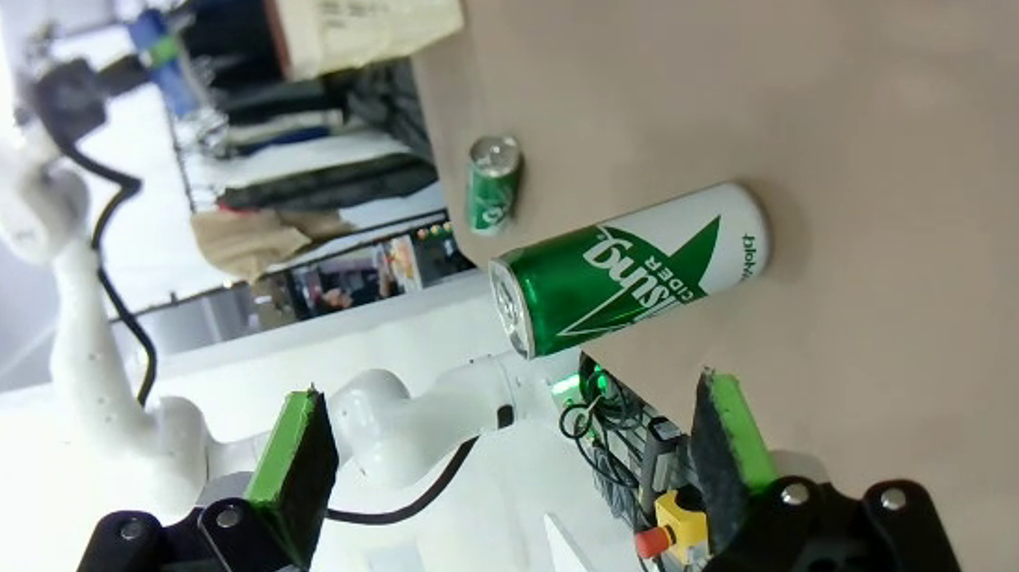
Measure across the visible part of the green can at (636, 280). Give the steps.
True span ≈ 4.6 cm
Edges: (617, 220), (648, 316)
Apparent span = √((648 − 617)² + (316 − 220)²) = 101 px
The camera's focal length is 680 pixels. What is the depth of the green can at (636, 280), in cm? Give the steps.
Distance from the camera = focal length × true span / apparent span = 680 × 4.6 / 101 = 31.0 cm
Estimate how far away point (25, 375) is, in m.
2.10
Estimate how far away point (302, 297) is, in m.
4.28
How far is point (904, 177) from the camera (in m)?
0.23
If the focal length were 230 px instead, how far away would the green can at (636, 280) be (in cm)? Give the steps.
Distance from the camera = focal length × true span / apparent span = 230 × 4.6 / 101 = 10.5 cm
